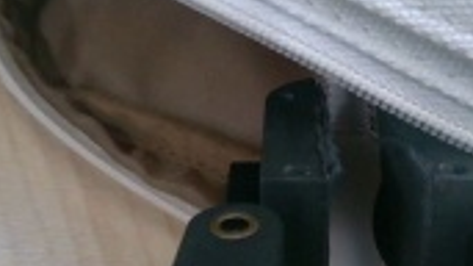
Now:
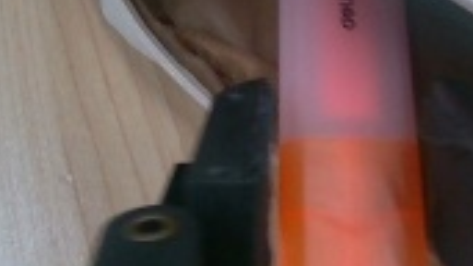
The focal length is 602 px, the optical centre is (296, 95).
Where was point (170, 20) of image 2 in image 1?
[64, 83]
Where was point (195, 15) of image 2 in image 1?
[89, 73]
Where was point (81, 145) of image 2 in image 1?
out of view
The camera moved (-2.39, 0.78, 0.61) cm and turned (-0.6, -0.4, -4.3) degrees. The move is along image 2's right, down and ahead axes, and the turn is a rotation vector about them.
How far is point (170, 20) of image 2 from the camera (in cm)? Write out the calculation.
Match in image 1: (64, 83)
Lens distortion: small
Corrected for the turn = (64, 83) rotated by (0.6, 0.4, 4.3) degrees = (70, 60)
Disparity in x = 70 - 170 = -100 px
Pixels from centre = 70 - 296 = -226 px
Depth = (focal length * move right - pixels from centre * move ahead) / disparity = (602 * (-2.39) - (-226) * 0.61) / (-100) = (-1438.78 - (-137.86)) / (-100) = -1300.92 / (-100) = 13.0 cm
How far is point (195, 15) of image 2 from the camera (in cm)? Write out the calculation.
Match in image 1: (89, 73)
Lens distortion: small
Corrected for the turn = (89, 73) rotated by (0.6, 0.4, 4.3) degrees = (96, 51)
Disparity in x = 96 - 195 = -99 px
Pixels from centre = 96 - 296 = -200 px
Depth = (focal length * move right - pixels from centre * move ahead) / disparity = (602 * (-2.39) - (-200) * 0.61) / (-99) = (-1438.78 - (-122)) / (-99) = -1316.78 / (-99) = 13.3 cm
